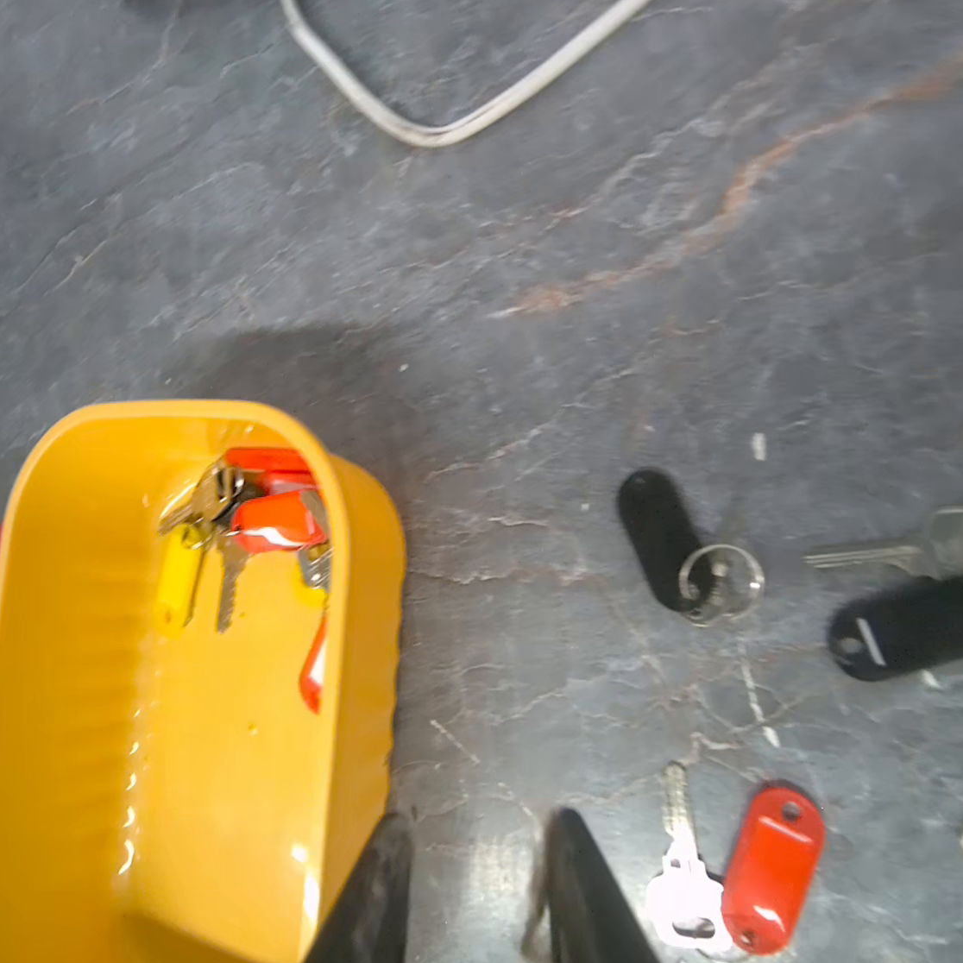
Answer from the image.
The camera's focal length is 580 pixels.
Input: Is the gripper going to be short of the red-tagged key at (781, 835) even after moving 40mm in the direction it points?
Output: Yes
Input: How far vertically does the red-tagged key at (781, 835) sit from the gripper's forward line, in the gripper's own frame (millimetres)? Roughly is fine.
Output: Down 85mm
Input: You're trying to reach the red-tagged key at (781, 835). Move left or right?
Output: Right
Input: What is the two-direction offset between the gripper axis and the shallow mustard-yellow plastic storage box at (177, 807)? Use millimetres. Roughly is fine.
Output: Left 142mm, then down 154mm
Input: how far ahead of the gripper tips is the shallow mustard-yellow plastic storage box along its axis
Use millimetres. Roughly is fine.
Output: Around 117mm
